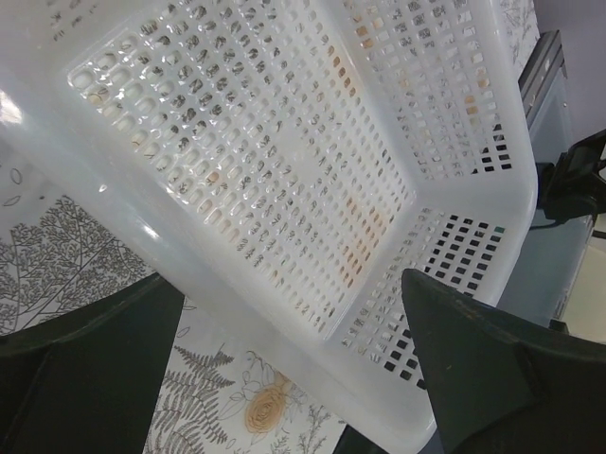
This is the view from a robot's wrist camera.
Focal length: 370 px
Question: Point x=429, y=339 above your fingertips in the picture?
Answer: Nope.

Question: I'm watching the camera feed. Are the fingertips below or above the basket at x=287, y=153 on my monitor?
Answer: Below.

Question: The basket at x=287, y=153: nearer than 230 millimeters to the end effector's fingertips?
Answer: Yep.

